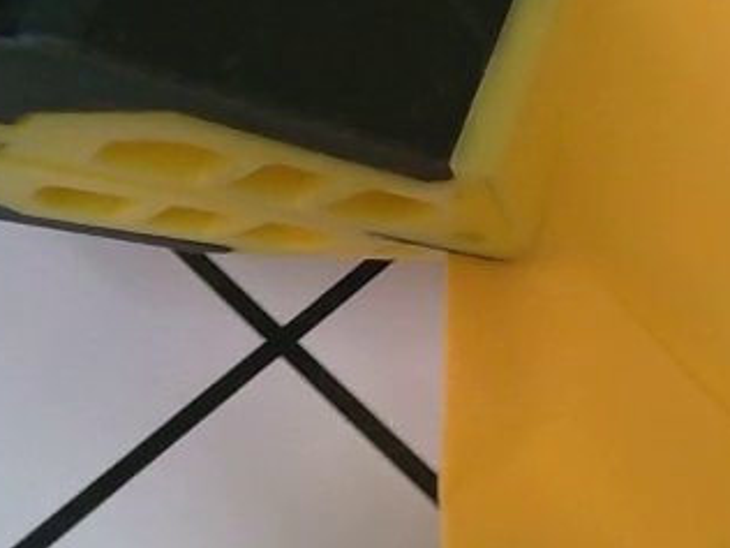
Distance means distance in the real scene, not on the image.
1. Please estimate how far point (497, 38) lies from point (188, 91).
3.1 cm
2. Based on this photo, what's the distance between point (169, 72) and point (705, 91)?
14.9 cm
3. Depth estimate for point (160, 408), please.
15.2 cm
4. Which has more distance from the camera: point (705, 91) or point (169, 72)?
point (705, 91)
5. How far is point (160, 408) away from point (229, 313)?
2.0 cm
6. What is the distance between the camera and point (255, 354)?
15.6 cm
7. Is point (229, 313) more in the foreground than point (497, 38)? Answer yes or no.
no
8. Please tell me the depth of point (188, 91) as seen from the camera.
6.5 cm
